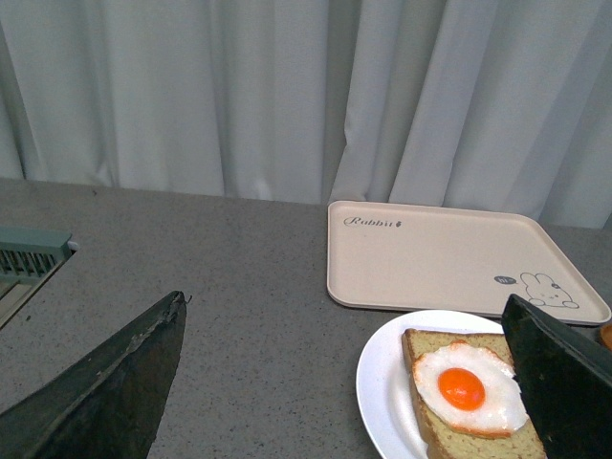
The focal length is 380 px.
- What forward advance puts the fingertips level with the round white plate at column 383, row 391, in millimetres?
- 164 mm.
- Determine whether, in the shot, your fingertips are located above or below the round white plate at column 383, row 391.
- Above.
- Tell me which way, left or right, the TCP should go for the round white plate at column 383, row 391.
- Right.
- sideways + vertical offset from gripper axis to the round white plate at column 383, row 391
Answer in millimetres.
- 66 mm right, 248 mm down.
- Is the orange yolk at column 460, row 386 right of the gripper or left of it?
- Right.
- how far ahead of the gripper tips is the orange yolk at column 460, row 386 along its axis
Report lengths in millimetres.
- 158 mm.
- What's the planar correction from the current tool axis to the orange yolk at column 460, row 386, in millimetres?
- 135 mm right, 235 mm down.
